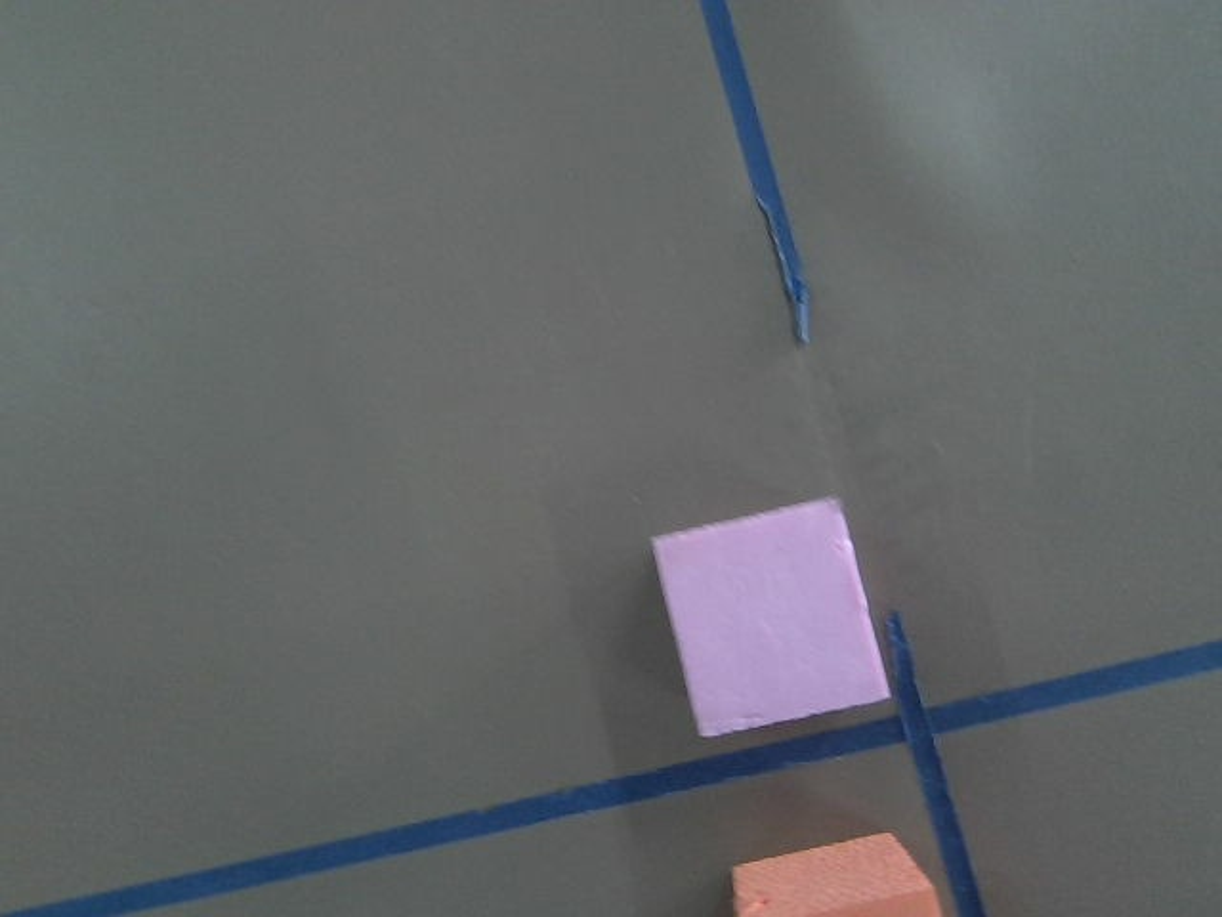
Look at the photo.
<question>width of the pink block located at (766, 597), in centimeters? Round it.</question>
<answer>6</answer>
